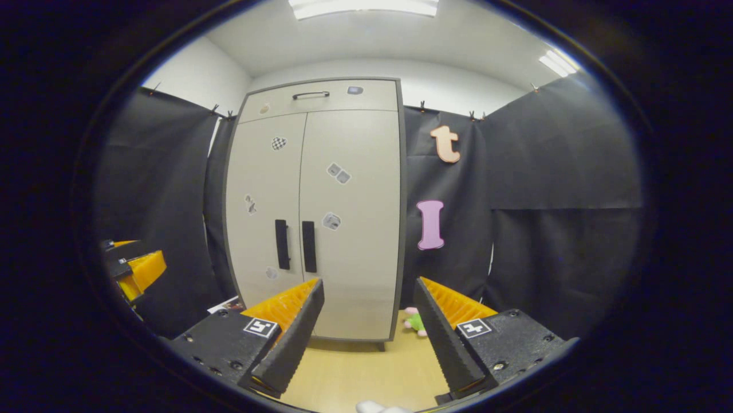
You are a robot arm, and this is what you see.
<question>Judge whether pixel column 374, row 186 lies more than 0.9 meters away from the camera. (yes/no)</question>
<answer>no</answer>
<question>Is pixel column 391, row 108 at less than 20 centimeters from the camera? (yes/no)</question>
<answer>no</answer>
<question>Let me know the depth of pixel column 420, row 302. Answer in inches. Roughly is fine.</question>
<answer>5 inches</answer>
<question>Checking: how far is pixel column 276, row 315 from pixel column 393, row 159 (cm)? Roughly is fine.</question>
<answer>44 centimeters</answer>
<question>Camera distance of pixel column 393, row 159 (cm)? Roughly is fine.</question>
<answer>43 centimeters</answer>
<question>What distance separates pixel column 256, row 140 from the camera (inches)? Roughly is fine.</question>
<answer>17 inches</answer>
